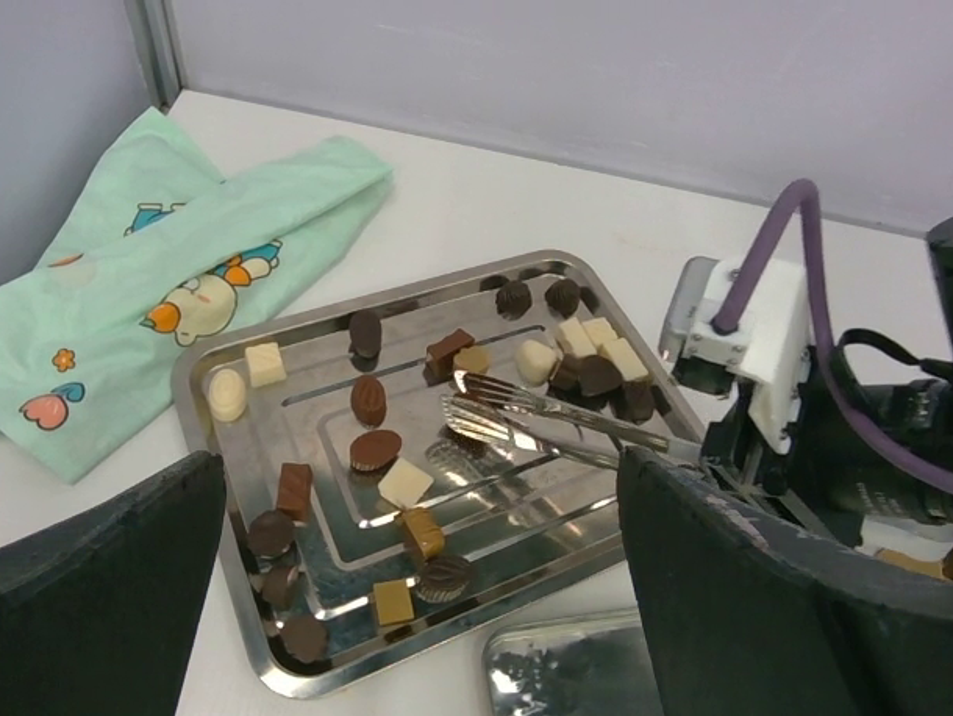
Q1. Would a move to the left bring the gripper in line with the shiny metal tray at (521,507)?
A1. No

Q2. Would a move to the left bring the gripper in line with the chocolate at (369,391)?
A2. Yes

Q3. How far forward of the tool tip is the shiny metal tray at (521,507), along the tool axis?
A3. Around 14.1 cm

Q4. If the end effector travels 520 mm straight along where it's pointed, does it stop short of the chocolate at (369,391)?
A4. No

